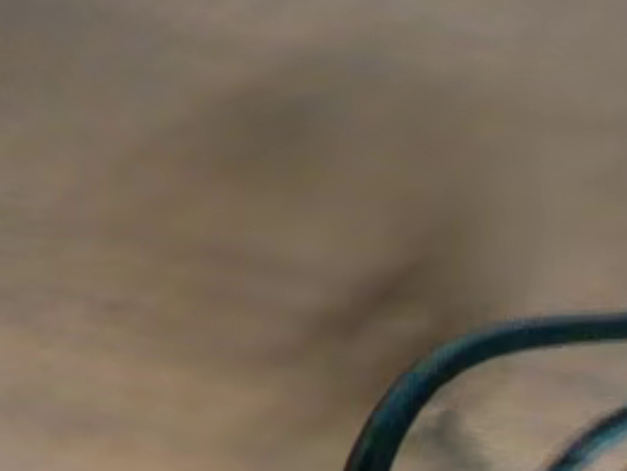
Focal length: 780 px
Prompt: Check whether the distance from the camera to the spot at pixel (484, 176) is below 80 centimetres. (Y/N)
Response: Y

Prompt: what depth is the spot at pixel (80, 426) at
Report lengths in cm. Roughly is fine. Digits only.
Response: 36

Prompt: What distance separates the spot at pixel (399, 80) from the camera? Report lengths in cm. Roughly is fine. Digits only.
Response: 43

Prompt: i need the depth for the spot at pixel (481, 51)
Report lengths in cm. Roughly is fine. Digits only.
Response: 44

Prompt: what is distance of the spot at pixel (190, 162) to the camera
Report lengths in cm. Roughly is fine. Digits only.
Response: 41

Prompt: What's the straight distance from the spot at pixel (462, 145) over to the spot at pixel (118, 301)? Report lengths in cm. Roughly is fine. Digits only.
Response: 19

Prompt: Estimate how far from the lens the spot at pixel (462, 145) is. Report lengths in cm. Roughly is fine. Digits only.
Response: 42

Prompt: What's the z-distance of the spot at pixel (118, 301) from the camera? Report lengths in cm. Roughly is fine. Digits only.
Response: 38

